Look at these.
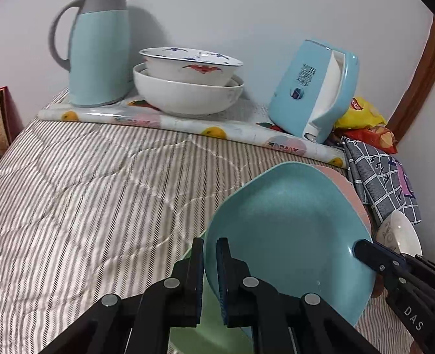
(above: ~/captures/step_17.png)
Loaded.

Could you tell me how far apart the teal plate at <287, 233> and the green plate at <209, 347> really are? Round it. ~12 centimeters
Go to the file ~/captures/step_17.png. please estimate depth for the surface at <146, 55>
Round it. ~24 centimeters
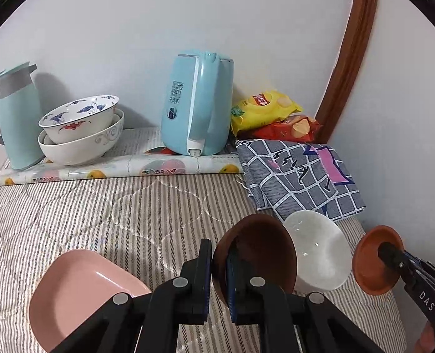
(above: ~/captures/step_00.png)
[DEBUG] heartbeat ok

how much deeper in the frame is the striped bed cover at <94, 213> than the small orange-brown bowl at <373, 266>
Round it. ~12 centimeters
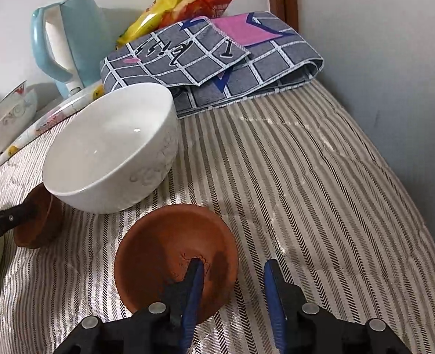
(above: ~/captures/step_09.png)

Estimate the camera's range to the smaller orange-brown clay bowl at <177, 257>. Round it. ~13 centimeters
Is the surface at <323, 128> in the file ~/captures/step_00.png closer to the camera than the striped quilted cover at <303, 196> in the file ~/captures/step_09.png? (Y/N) N
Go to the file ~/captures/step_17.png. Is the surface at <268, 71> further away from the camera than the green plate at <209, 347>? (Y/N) Y
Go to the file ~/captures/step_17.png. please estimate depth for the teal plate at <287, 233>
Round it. ~16 centimeters
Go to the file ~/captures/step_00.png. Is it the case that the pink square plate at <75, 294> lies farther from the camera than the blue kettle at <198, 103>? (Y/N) N
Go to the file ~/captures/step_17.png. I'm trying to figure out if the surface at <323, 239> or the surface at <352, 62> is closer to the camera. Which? The surface at <323, 239>
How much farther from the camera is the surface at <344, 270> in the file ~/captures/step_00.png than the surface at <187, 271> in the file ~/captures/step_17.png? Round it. 11 centimeters
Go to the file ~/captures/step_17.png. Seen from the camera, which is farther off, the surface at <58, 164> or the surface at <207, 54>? The surface at <207, 54>
